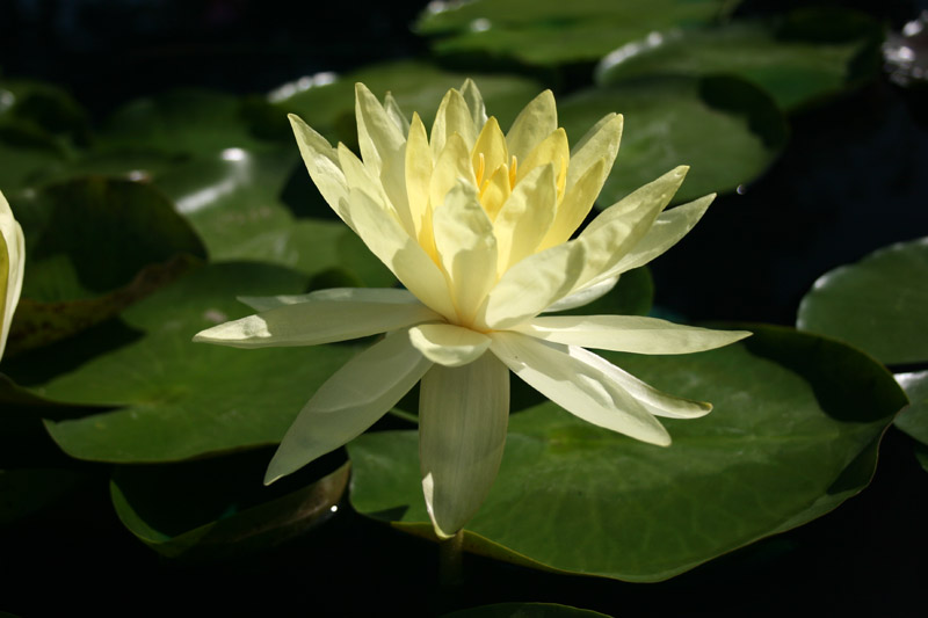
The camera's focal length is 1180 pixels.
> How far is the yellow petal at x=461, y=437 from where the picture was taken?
274 mm.
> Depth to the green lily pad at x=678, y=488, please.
311 mm.
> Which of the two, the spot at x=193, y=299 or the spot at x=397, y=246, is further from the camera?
The spot at x=193, y=299.
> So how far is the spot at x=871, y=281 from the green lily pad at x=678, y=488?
133 mm.
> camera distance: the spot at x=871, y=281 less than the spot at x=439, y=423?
No.
